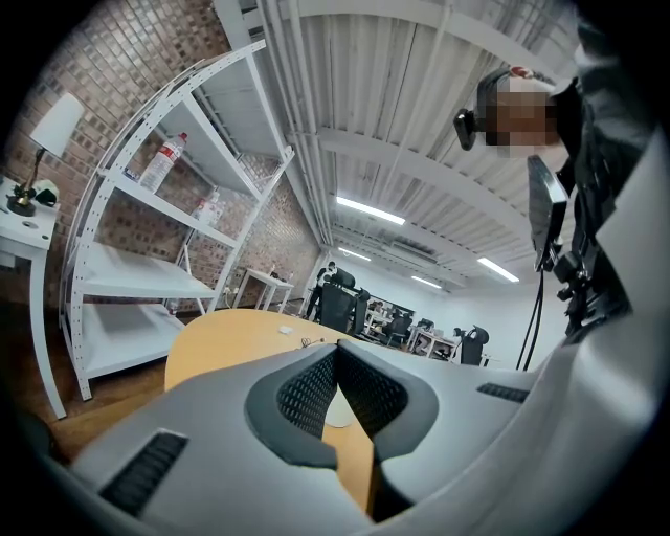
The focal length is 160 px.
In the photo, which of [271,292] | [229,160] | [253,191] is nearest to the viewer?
[229,160]

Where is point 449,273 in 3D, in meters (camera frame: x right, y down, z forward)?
(3.345, 0.187, 4.121)

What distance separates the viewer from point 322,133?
5.564 feet

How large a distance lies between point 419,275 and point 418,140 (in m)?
3.711

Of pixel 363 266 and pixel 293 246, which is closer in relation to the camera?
pixel 293 246

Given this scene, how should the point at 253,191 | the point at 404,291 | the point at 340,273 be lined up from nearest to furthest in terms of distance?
the point at 253,191
the point at 340,273
the point at 404,291

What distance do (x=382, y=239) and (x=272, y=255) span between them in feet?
9.769

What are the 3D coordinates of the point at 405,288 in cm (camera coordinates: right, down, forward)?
(203.4, 62.3, 444.7)

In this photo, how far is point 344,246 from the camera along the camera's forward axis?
183.53 inches

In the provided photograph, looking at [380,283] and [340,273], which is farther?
[380,283]

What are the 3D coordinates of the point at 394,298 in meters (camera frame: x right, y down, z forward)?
(1.676, 0.925, 4.443)

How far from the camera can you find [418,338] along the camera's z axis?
13.189 feet

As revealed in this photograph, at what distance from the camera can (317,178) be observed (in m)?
2.412

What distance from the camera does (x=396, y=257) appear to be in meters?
4.339

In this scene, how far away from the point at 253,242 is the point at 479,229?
3836 mm

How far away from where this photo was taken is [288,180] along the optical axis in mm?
2292

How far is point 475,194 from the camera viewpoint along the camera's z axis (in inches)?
59.83

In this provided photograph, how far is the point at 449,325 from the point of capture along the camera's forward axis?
13.182 ft

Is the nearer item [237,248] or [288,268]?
[237,248]

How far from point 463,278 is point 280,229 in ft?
16.812

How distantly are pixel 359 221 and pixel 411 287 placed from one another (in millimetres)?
2482

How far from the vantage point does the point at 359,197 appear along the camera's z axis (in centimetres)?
304.2

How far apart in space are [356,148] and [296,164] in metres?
1.102
